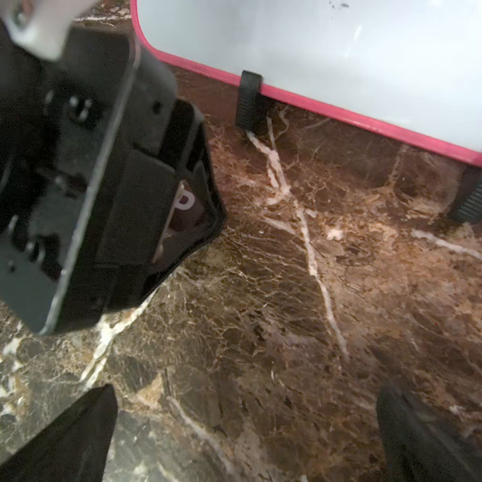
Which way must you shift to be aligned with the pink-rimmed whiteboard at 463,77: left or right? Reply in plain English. For alignment with the pink-rimmed whiteboard at 463,77, the direction of travel is right.
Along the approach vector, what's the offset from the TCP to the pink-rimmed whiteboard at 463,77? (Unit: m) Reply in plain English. In the gripper's forward direction, the gap from the tips to the pink-rimmed whiteboard at 463,77 measures 0.09 m.
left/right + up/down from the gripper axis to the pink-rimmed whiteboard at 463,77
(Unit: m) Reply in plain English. Aligning the claw with the pink-rimmed whiteboard at 463,77 in the gripper frame takes 0.10 m to the right and 0.10 m up.
